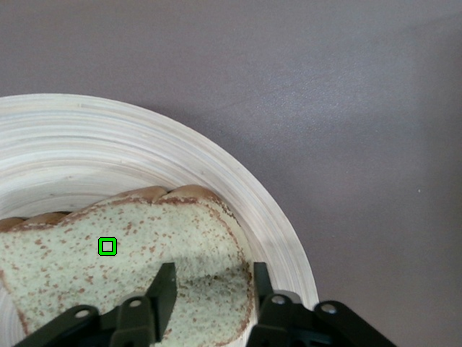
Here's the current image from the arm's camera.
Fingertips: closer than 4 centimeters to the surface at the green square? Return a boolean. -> False
